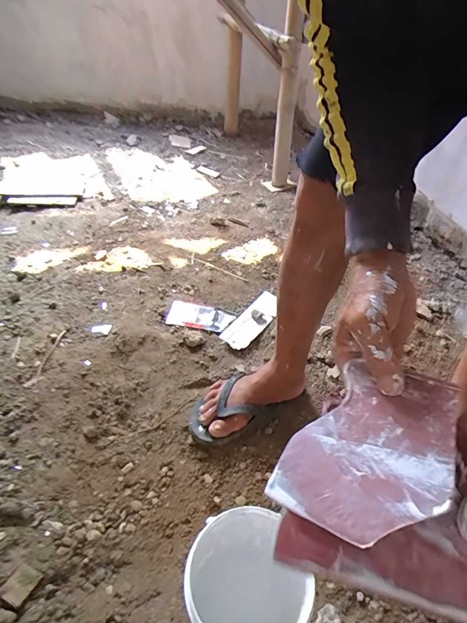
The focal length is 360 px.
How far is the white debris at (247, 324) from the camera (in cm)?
97.6
